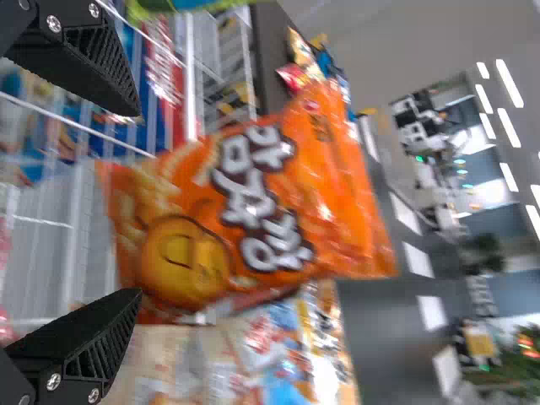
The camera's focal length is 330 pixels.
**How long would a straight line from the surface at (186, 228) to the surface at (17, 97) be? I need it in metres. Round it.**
Somewhere around 0.33 m.

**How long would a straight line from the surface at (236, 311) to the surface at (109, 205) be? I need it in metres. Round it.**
Somewhere around 0.15 m.

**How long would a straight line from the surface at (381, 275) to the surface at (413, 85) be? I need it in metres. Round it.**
Somewhere around 2.23 m.

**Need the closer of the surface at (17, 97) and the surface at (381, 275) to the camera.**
The surface at (381, 275), by the look of it.

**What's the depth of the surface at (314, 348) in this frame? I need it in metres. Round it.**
It's about 0.23 m away.

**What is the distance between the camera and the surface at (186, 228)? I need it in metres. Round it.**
Approximately 0.26 m.

